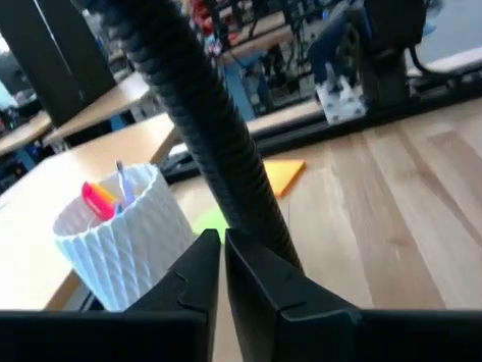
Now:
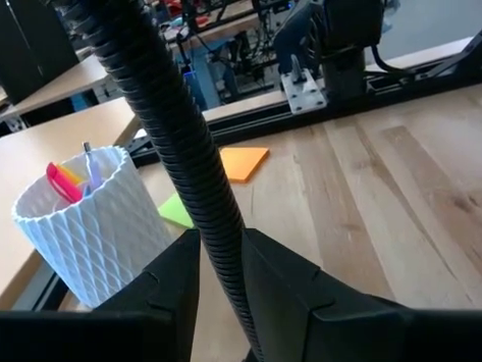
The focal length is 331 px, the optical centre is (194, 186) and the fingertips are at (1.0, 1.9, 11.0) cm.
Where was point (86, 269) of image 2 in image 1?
[119, 288]
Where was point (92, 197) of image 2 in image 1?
[123, 214]
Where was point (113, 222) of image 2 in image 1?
[145, 240]
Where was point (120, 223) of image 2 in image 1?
[152, 241]
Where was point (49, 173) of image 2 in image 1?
[84, 192]
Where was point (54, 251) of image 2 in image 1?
[89, 270]
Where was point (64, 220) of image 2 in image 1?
[97, 238]
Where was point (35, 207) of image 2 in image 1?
[71, 226]
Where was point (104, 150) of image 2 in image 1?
[136, 168]
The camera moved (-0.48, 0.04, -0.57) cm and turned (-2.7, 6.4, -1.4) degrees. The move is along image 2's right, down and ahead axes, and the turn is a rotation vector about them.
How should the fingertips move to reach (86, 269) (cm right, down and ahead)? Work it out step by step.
Same point in image 1: (119, 288)
Lens distortion: small
Without the rotation = (119, 288) rotated by (2.7, -6.4, 1.4) degrees = (78, 272)
Parallax in x = 78 − 86 = -8 px, too small to triangulate
Depth by eye ≈ 29.2 cm
Right of the camera = (x − centre x) × depth / focal length = (86 − 194) × 29.2 / 331 = -9.5 cm
Down from the camera = (y − centre y) × depth / focal length = (269 − 186) × 29.2 / 331 = 7.3 cm
From the fingertips = (right, down, depth) − fingertips = (-9.5, 7.3, 29.2) − (1.0, 1.9, 11.0) = (-10.5, 5.4, 18.2) cm
Would the fingertips close on that exact spot? no
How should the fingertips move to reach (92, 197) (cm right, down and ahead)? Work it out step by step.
Same point in image 1: (123, 214)
Lens distortion: small
Without the rotation = (123, 214) rotated by (2.7, -6.4, 1.4) degrees = (83, 197)
Parallax in x = 83 − 92 = -9 px, too small to triangulate
Depth by eye ≈ 26.4 cm
Right of the camera = (x − centre x) × depth / focal length = (92 − 194) × 26.4 / 331 = -8.1 cm
Down from the camera = (y − centre y) × depth / focal length = (197 − 186) × 26.4 / 331 = 0.9 cm
From the fingertips = (right, down, depth) − fingertips = (-8.1, 0.9, 26.4) − (1.0, 1.9, 11.0) = (-9.1, -1.0, 15.4) cm
Would the fingertips close on that exact spot? no
